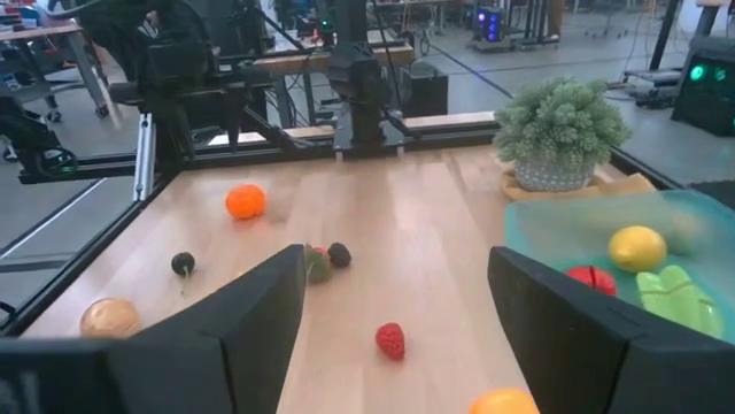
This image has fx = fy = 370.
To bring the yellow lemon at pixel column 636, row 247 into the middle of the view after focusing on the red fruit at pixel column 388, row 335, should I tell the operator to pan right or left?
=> right
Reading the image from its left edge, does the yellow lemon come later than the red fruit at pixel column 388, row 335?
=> yes
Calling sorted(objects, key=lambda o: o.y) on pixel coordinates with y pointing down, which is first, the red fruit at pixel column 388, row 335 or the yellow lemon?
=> the yellow lemon
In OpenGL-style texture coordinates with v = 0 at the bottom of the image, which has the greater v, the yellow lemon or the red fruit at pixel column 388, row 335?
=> the yellow lemon
